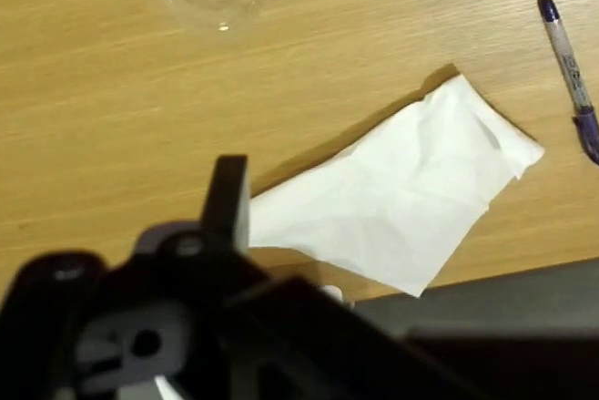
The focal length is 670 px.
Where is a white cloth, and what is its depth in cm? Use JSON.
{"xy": [379, 210], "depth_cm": 49.6}
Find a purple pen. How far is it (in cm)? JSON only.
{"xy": [584, 119], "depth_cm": 46.5}
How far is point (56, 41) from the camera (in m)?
0.438
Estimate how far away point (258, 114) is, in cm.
46.6
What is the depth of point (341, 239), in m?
0.505
